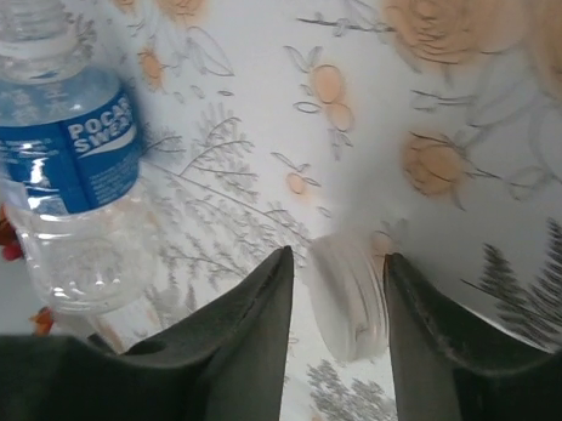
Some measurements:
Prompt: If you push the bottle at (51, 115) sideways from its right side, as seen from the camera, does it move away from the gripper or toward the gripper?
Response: away from the gripper

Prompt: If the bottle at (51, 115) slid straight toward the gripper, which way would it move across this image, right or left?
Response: right

